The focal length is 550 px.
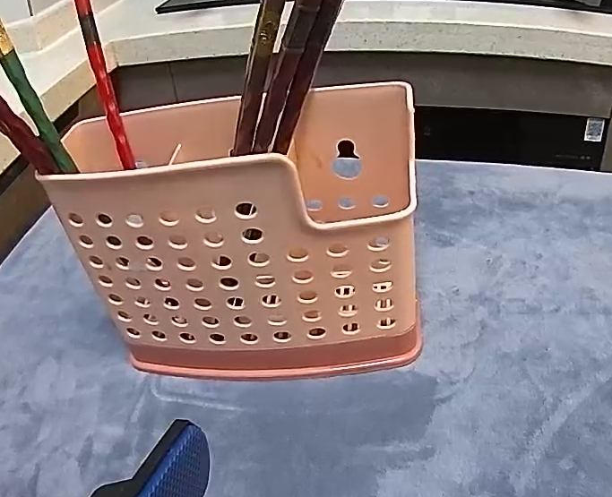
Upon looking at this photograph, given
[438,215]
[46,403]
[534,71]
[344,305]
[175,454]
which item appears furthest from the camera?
[534,71]

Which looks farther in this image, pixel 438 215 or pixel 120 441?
pixel 438 215

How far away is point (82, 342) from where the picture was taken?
364 mm

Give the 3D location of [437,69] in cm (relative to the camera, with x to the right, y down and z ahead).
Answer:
(15.6, -22.3, 64.9)

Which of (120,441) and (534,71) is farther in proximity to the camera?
(534,71)

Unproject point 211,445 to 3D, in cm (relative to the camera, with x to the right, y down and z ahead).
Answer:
(-5.5, 10.5, 28.7)

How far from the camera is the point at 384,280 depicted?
0.28 m

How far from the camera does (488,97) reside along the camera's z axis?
657 millimetres

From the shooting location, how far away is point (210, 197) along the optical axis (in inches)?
9.48

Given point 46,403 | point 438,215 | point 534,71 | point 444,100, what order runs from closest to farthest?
point 46,403
point 438,215
point 534,71
point 444,100

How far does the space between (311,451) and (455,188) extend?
25.2 cm

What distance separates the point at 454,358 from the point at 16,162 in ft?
1.65

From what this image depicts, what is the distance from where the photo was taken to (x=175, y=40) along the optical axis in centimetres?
68.5

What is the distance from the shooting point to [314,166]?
297 millimetres

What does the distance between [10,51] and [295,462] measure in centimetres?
23.9

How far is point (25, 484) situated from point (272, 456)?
0.16 m

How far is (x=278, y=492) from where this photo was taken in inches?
10.22

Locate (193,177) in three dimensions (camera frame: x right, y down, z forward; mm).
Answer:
(-49, -30, 235)

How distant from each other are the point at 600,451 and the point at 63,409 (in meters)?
0.32

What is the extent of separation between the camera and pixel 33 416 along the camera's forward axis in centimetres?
31.9

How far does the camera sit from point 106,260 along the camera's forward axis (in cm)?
28.0

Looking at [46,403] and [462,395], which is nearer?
[462,395]

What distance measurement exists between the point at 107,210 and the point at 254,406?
0.13 m
